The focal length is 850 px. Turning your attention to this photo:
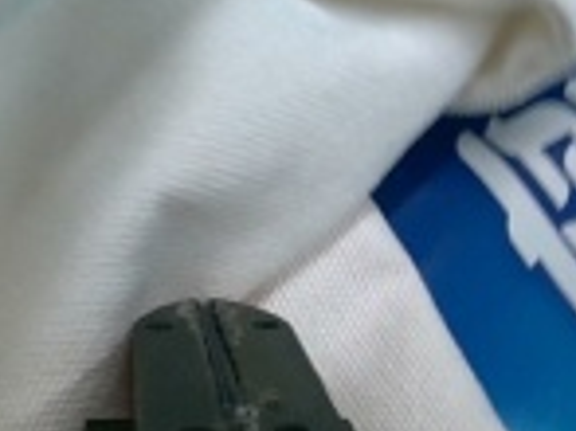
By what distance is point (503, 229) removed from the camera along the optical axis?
0.124 metres

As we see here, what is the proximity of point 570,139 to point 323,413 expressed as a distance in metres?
0.065

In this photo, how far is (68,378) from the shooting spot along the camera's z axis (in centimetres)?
9.9

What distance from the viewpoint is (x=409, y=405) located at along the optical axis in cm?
9.7

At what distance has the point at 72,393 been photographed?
0.099 meters

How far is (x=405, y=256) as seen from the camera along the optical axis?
0.107 metres

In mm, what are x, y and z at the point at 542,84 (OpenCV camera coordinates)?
(35, -18, 133)

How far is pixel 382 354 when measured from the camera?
0.100 metres

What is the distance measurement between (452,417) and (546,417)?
2.2cm

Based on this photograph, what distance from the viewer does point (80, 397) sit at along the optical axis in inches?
3.90

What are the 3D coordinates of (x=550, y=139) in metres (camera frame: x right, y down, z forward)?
(0.036, -0.010, 0.128)

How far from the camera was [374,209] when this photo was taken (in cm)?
11.7

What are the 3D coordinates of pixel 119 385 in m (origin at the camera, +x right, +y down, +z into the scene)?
(-0.021, 0.021, 0.102)

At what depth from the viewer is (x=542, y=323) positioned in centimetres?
12.0
